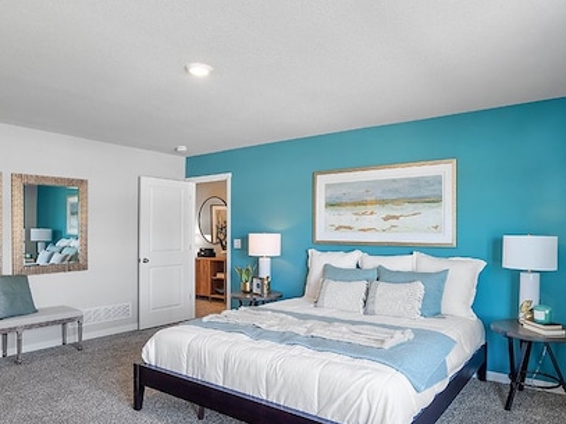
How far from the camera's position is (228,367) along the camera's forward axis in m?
2.45

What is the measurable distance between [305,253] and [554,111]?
2.81m

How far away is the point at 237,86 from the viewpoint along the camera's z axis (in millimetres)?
3188

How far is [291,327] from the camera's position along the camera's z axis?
9.35 feet

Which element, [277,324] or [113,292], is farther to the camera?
[113,292]

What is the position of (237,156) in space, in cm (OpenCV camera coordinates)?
(-61, -74, 552)

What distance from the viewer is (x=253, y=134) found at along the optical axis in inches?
186

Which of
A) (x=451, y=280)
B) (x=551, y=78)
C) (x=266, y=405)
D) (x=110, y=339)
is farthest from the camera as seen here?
(x=110, y=339)

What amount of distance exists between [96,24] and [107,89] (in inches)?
42.4

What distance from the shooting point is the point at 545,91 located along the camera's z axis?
3149 mm

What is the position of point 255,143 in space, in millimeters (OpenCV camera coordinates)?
(-346, -859, 5236)

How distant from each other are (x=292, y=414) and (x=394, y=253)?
2347 mm

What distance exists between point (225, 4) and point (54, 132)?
3.53 meters

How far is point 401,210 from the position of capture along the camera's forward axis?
4.08 meters

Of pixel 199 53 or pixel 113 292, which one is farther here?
pixel 113 292

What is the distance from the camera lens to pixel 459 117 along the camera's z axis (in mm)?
3793

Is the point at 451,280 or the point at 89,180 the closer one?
the point at 451,280

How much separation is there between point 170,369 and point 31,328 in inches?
88.7

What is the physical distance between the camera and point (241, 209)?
5479mm

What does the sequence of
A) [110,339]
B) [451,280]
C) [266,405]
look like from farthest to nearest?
1. [110,339]
2. [451,280]
3. [266,405]

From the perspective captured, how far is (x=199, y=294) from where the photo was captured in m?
7.95

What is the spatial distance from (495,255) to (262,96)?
247cm

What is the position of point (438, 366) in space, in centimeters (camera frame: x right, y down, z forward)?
(92, 91, 231)
